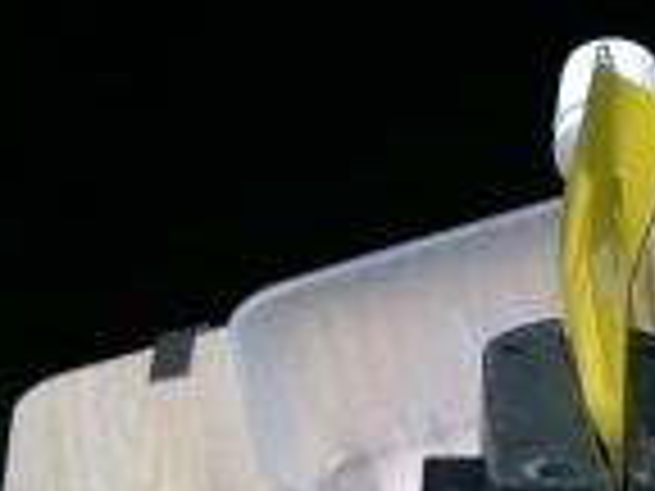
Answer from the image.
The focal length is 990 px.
Point (420, 411) is how far from the camera? Round it. Spell it out.
Answer:
Forty-four centimetres.
What depth would a depth sensor at the camera report for point (129, 479)? Round it. Spell it out.
Answer:
Forty-eight centimetres.
I need to know if point (352, 338) is closer than 20 centimetres to the camera.
Answer:
No.
How far is point (297, 338) from where the picture was taken? Round it. Spell it out.
Answer:
Forty-one centimetres.
Please give distance of point (352, 338) from point (420, 411). Round it. Spell it out.
Answer:
Five centimetres.
How far is point (461, 375) from where the picture was taken? Round it. Spell it out.
Answer:
Forty-four centimetres.
what is distance between point (352, 288) and point (461, 375)
Round it. Spell it out.
Answer:
Seven centimetres.
What depth would a depth sensor at the camera report for point (457, 411)? Round it. Spell it out.
Answer:
Forty-five centimetres.
